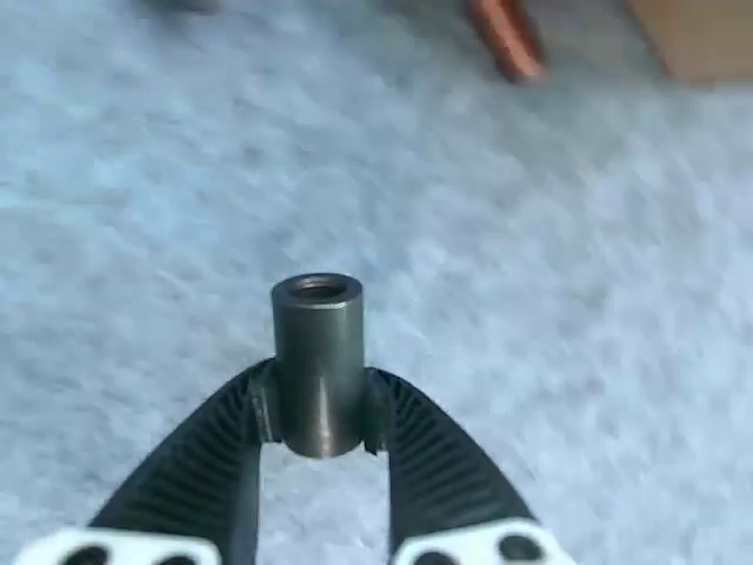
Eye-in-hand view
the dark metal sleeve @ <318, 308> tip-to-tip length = 39 millimetres
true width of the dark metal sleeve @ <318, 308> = 19 millimetres
